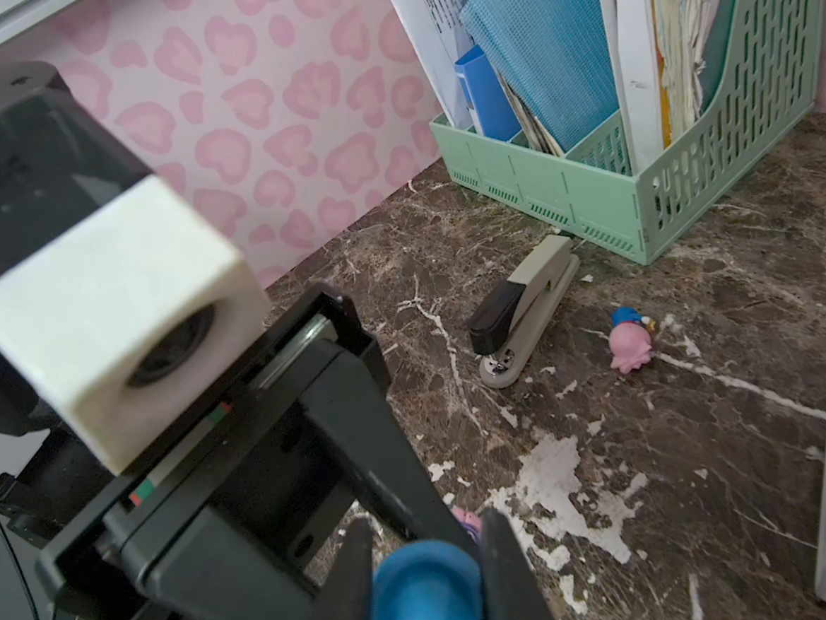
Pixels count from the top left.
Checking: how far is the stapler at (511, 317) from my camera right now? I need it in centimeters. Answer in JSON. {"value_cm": 39}
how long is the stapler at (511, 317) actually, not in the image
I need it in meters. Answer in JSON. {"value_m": 0.14}
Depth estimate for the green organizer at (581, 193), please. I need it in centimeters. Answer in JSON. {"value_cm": 44}
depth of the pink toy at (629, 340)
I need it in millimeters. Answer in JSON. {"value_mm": 360}
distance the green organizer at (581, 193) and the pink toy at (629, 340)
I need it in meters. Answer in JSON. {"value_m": 0.15}
